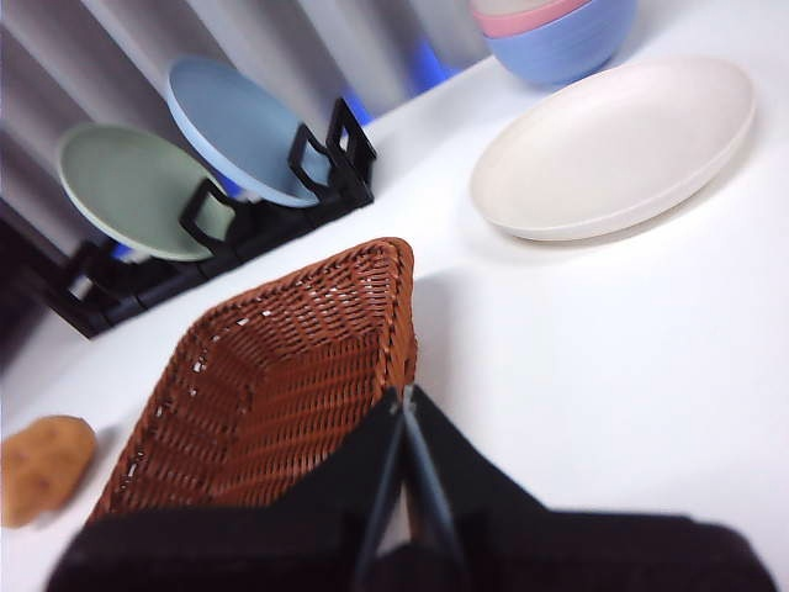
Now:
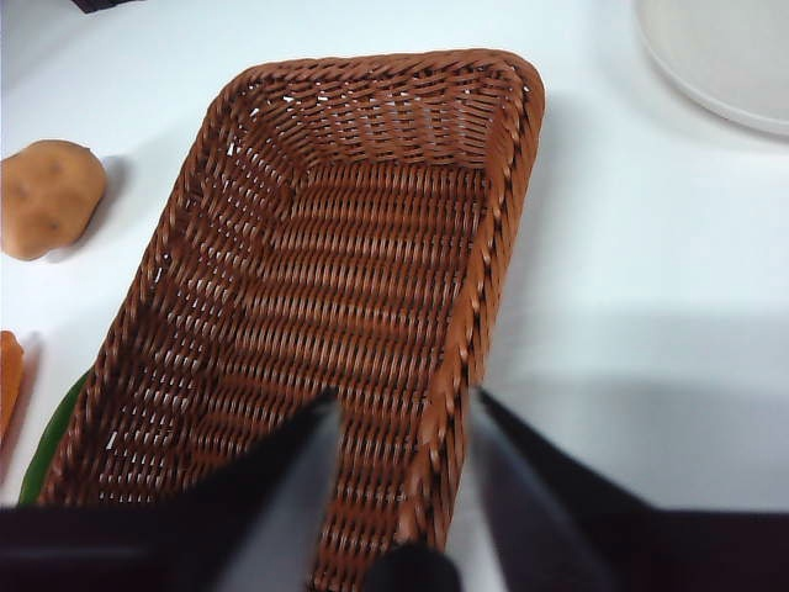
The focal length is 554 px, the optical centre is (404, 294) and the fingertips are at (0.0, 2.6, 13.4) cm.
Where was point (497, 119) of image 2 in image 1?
[389, 279]
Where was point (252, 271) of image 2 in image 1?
[217, 460]
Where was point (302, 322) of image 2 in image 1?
[263, 485]
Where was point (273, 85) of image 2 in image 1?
[228, 314]
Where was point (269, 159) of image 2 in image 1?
[229, 371]
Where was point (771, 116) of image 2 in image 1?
[572, 225]
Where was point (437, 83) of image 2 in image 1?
[343, 272]
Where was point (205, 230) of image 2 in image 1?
[174, 429]
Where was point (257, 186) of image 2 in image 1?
[220, 393]
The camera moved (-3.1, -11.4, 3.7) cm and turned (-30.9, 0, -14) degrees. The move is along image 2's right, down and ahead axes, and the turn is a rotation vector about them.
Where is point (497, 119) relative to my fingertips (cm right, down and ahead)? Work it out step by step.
In image 1: (389, 279)
Lens distortion: small
Without the rotation = (389, 279) rotated by (30.9, 0, 14) degrees = (433, -59)
Parallax in y = -59 - 119 = -178 px
Pixels from centre = -59 - 294 = -353 px
Depth = (focal length * move down - pixels from centre * move ahead) / parallax = (554 * (-11.4) - (-353) * 3.7) / (-178) = (-6315.6 - (-1306.1)) / (-178) = -5009.5 / (-178) = 28.1 cm
Right of the camera = (x - centre x) * depth / focal length = (497 - 404) * 28.1 / 554 = 4.7 cm
Down from the camera = (y - centre y) * depth / focal length = (119 - 294) * 28.1 / 554 = -8.9 cm
Offset = (right, down, depth) - fingertips = (4.7, -8.9, 28.1) - (0.0, 2.6, 13.4) = (4.7, -11.5, 14.7) cm
Is that point where the fingertips would close? no
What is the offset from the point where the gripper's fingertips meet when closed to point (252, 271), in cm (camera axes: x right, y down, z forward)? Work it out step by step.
In image 1: (217, 460)
Lens distortion: small
Without the rotation = (217, 460) rotated by (30.9, 0, 14) degrees = (218, 105)
Parallax in y = 105 - 271 = -166 px
Pixels from centre = 105 - 294 = -189 px
Depth = (focal length * move down - pixels from centre * move ahead) / parallax = (554 * (-11.4) - (-189) * 3.7) / (-166) = (-6315.6 - (-699.3)) / (-166) = -5616.3 / (-166) = 33.8 cm
Right of the camera = (x - centre x) * depth / focal length = (252 - 404) * 33.8 / 554 = -9.3 cm
Down from the camera = (y - centre y) * depth / focal length = (271 - 294) * 33.8 / 554 = -1.4 cm
Offset = (right, down, depth) - fingertips = (-9.3, -1.4, 33.8) - (0.0, 2.6, 13.4) = (-9.3, -4.0, 20.4) cm
Is that point where the fingertips would close? no
